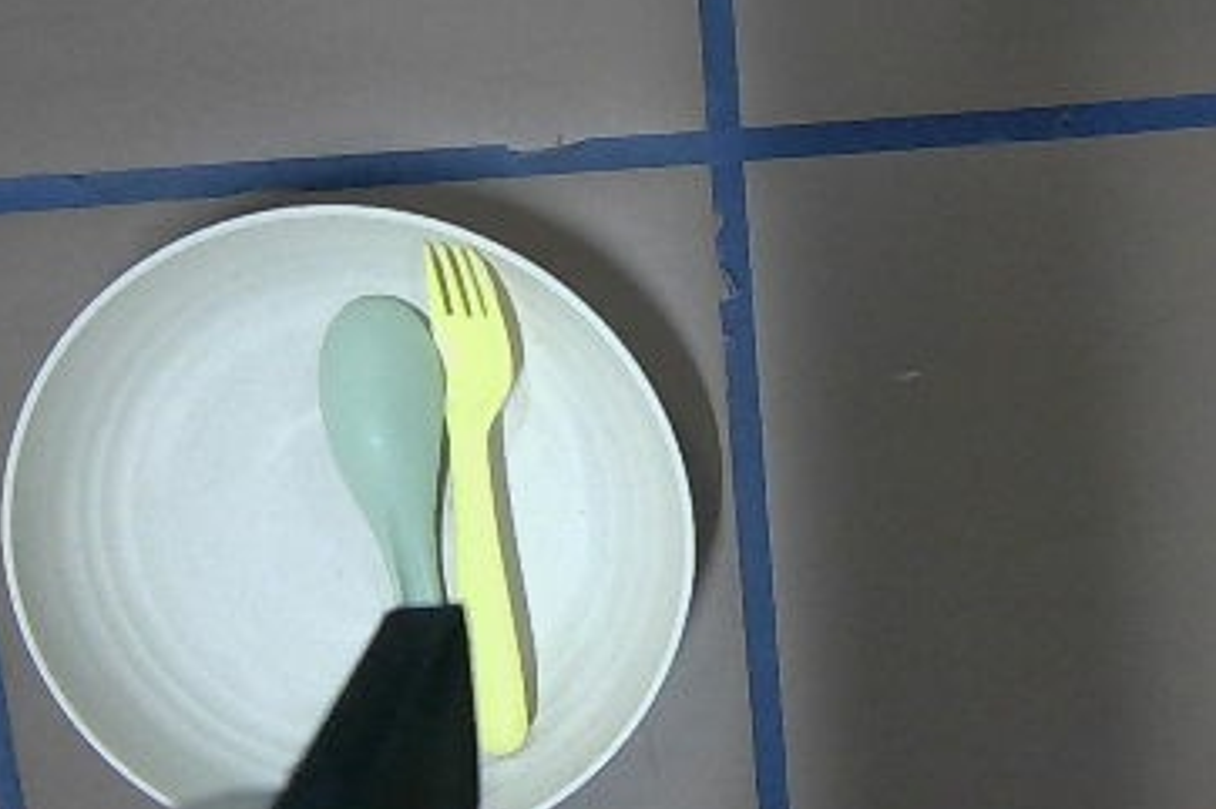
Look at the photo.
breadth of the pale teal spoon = 3.0 cm.
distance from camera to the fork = 45.5 cm.
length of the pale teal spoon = 7.2 cm.
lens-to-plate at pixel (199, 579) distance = 47.8 cm.
